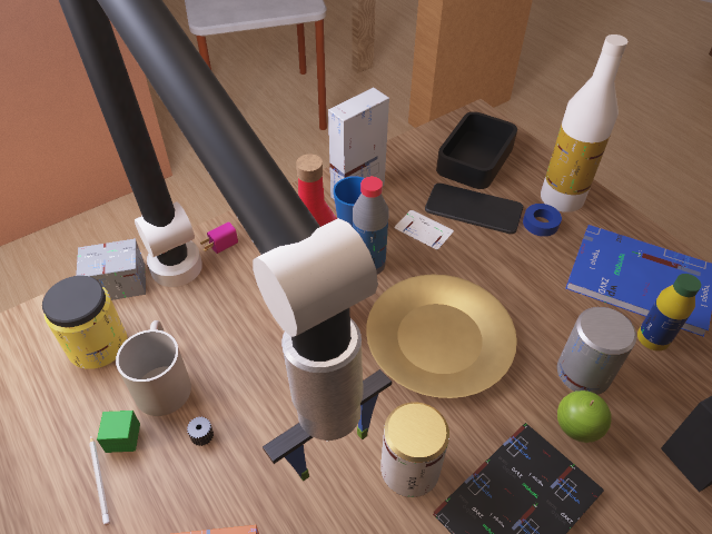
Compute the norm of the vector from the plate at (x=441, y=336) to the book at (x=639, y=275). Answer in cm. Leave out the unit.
33.2
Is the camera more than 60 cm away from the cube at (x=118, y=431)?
yep
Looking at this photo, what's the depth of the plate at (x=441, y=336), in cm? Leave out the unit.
93.6
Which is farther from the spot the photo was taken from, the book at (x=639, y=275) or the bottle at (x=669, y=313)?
book
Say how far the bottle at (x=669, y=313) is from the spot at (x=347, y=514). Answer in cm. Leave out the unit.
50.1
